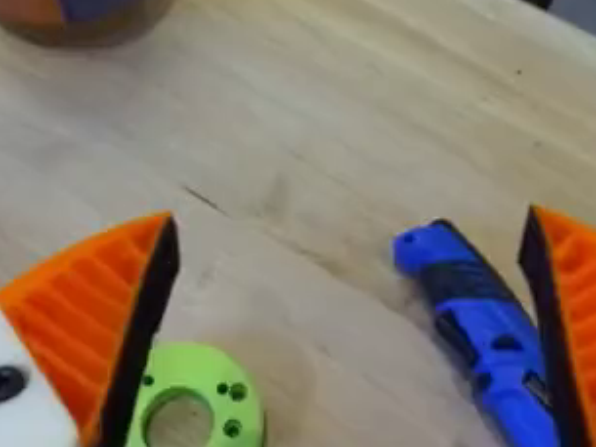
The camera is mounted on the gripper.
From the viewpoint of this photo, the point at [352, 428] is 16.2 inches away.
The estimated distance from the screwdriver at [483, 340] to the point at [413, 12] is 11.6 inches.
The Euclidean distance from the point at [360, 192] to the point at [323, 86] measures 3.7 inches.
